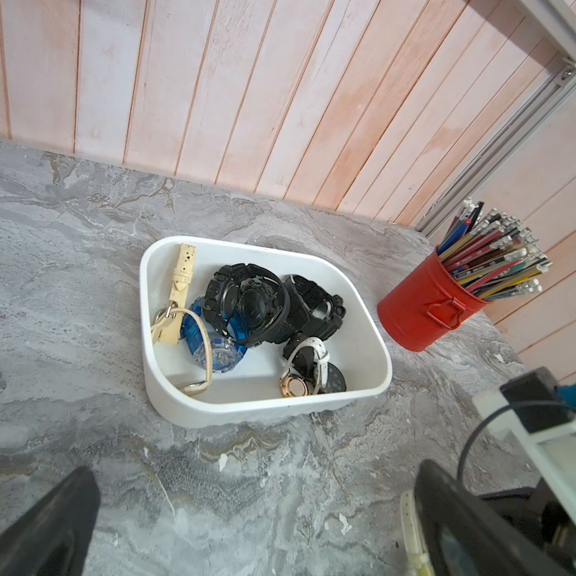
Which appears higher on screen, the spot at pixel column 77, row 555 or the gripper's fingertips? the gripper's fingertips
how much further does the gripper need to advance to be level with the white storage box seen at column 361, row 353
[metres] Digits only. 0.222
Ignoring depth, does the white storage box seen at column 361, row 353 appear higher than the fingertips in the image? yes
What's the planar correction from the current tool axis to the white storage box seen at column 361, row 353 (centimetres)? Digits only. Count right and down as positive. (11.4, 12.3)
